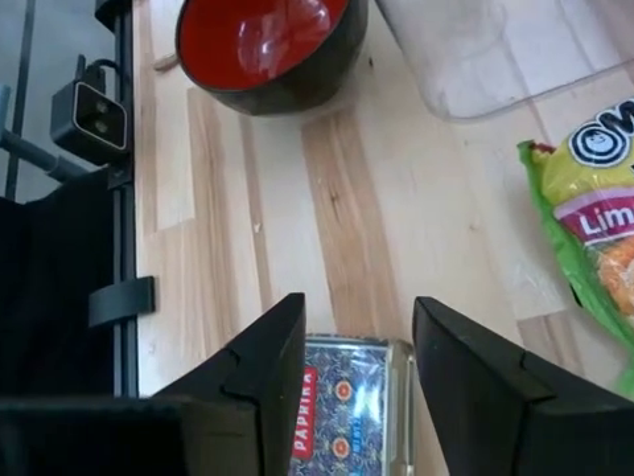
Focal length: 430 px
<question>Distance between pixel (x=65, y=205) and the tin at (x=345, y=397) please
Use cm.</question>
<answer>60.0 centimeters</answer>
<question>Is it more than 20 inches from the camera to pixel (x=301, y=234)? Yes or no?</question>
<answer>no</answer>
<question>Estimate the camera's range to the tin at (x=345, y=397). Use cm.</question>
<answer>18.1 centimeters</answer>
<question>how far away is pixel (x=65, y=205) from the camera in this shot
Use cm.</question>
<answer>63.0 centimeters</answer>
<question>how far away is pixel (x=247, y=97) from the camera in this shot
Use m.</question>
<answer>0.228 meters</answer>
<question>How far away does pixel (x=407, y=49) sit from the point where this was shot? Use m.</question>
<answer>0.269 meters</answer>
